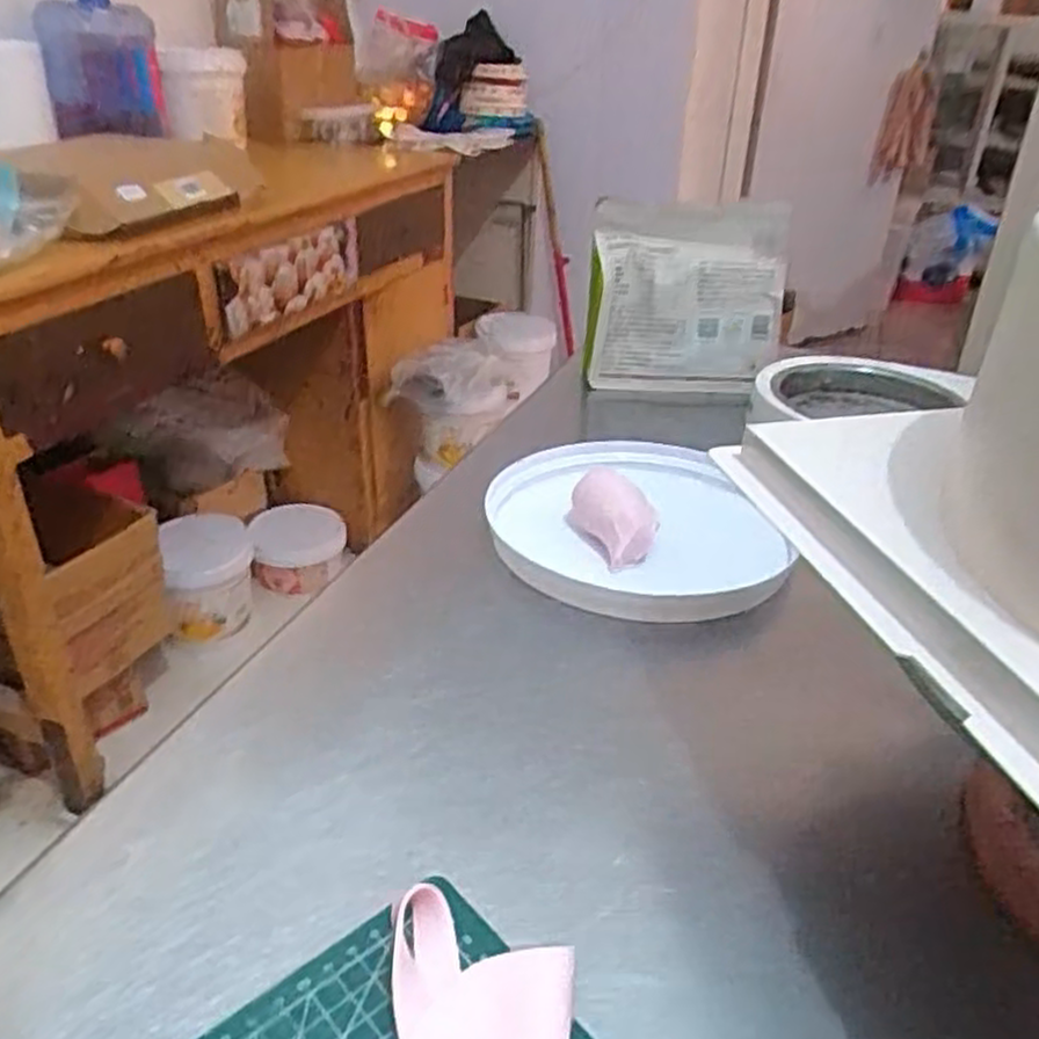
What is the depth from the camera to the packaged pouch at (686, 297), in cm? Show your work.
Edges: (588, 293), (785, 293)
True size parallel to the image plane ≈ 18.4 cm
Size in pixels = 785 - 588 = 197 px
Focal length ≈ 890 px
Depth = focal length × true size / size in pixels = 890 × 18.4 / 197 = 83.1 cm
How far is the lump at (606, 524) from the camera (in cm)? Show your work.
Edges: (579, 480), (648, 554)
True size parallel to the image plane ≈ 6.7 cm
Size in pixels = √((648 - 579)² + (554 - 480)²) = 101 px
Depth = focal length × true size / size in pixels = 890 × 6.7 / 101 = 59.0 cm
